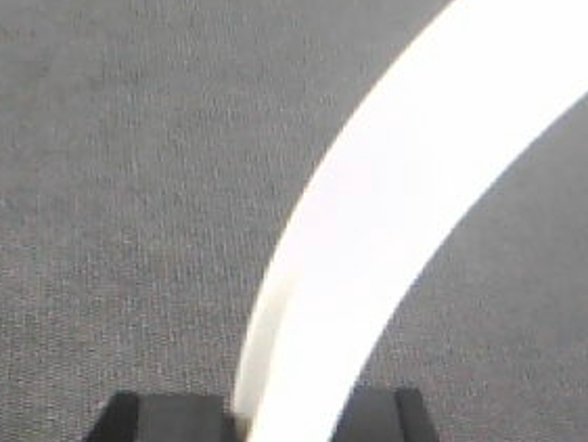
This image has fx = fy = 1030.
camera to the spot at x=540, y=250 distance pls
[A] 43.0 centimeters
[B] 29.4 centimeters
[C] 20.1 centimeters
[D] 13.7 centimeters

A

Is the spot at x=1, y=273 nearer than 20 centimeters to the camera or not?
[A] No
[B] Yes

A

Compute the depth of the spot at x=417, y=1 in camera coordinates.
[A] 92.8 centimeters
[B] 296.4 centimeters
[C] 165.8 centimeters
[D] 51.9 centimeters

D

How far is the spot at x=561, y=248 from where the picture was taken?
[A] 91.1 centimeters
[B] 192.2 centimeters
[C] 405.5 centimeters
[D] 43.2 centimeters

D

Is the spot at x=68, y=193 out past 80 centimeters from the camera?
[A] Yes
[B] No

B

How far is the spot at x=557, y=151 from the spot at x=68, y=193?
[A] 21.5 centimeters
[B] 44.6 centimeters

A

